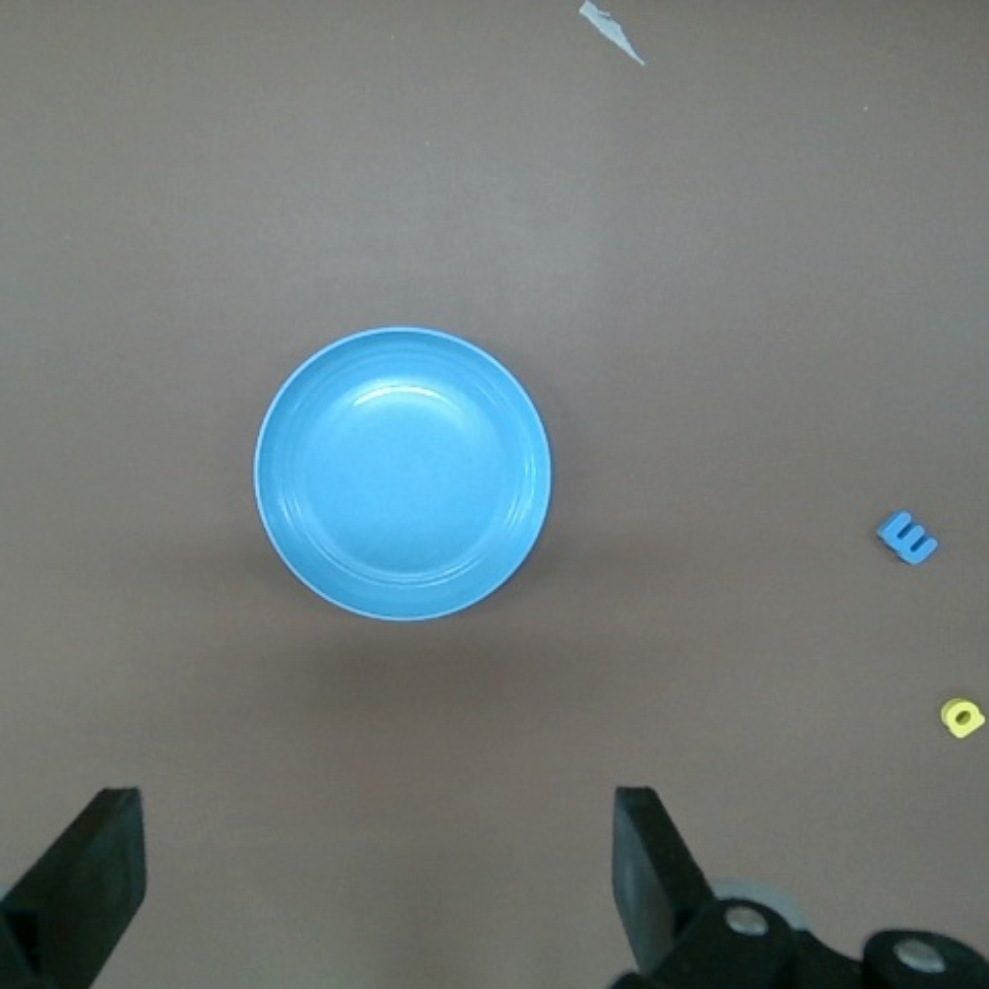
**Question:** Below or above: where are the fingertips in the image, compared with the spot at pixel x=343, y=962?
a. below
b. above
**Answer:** b. above

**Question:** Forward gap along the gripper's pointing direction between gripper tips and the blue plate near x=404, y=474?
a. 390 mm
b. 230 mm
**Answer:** a. 390 mm

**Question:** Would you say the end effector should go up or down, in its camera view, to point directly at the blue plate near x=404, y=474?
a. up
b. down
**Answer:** a. up

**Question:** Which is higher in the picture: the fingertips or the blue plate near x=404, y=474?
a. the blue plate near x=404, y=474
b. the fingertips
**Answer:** a. the blue plate near x=404, y=474

